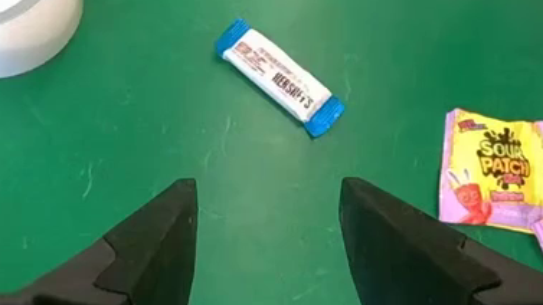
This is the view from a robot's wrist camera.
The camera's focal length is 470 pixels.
Could you estimate how far the point at (236, 147) is from the camera (metres)? Answer: 0.297
What's the depth to the point at (238, 135) (metres)? Answer: 0.300
If I'm looking through this camera, how far away is the point at (393, 95) (metres)? Answer: 0.333
Need depth of the point at (461, 186) from the camera. Give it in metres. Answer: 0.314
